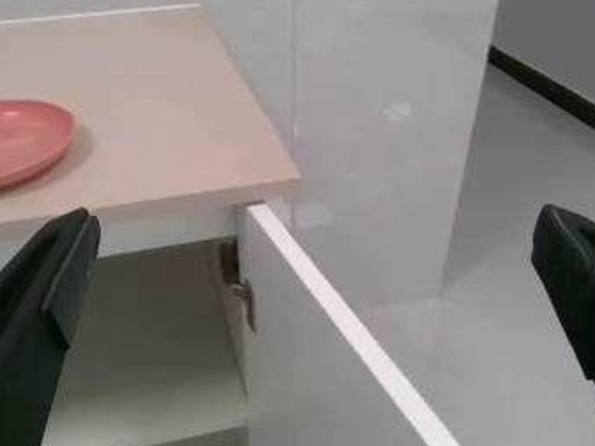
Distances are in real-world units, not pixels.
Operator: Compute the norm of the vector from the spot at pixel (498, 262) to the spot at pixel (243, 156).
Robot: The estimated distance from the spot at pixel (243, 156) to the spot at pixel (498, 262) is 117.9 cm.
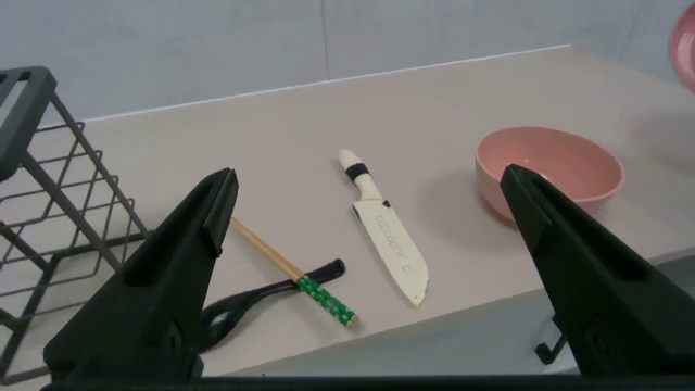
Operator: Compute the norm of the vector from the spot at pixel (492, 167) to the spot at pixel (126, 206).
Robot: The estimated distance from the spot at pixel (126, 206) to the spot at pixel (492, 167) is 42.1 cm.
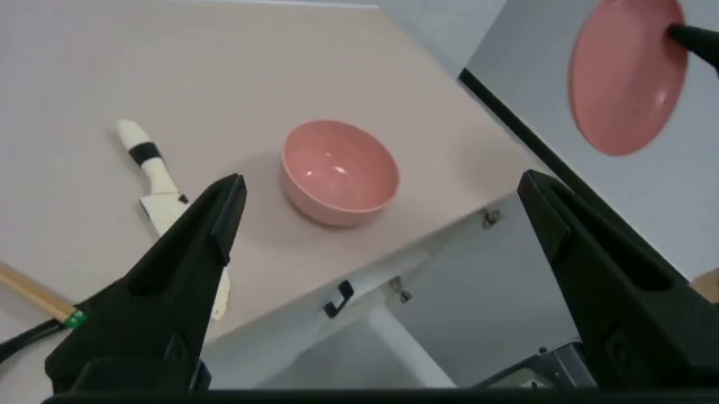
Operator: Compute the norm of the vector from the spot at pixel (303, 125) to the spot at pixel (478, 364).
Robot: The estimated distance from the spot at pixel (478, 364) to the spot at pixel (303, 125) is 87.4 cm.
